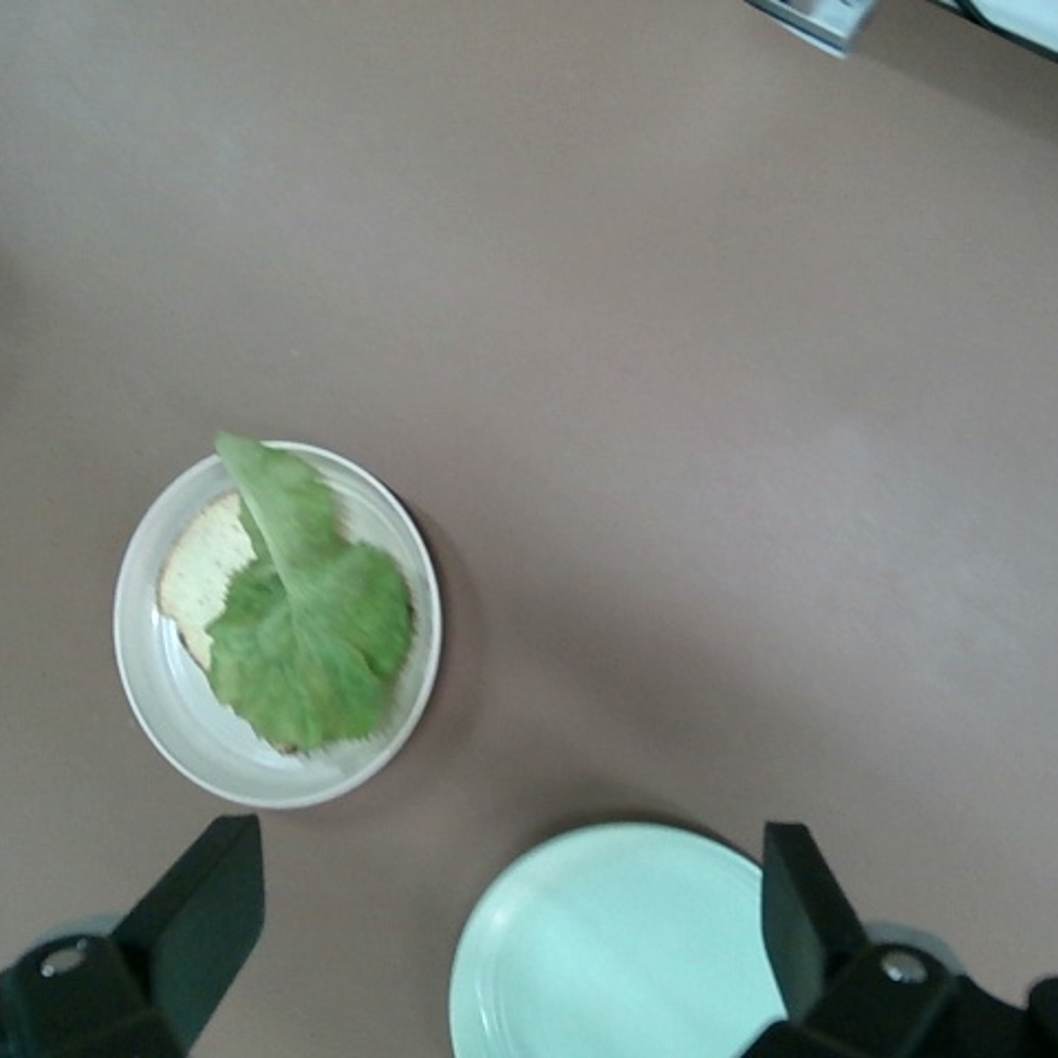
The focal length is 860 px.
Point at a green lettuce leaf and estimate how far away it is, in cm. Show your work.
Position in the image: (314, 629)
Edge pixels: (304, 750), (317, 473)
Span in the image = √((317 − 304)² + (750 − 473)²) = 277 px
Physical span ≈ 15.1 cm
Depth = focal length × physical span / span in the image = 860 × 15.1 / 277 = 46.9 cm
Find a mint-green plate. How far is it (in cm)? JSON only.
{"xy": [611, 946], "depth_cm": 43.3}
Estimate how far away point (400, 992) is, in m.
0.47
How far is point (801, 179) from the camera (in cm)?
44.3
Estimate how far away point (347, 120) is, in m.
0.50
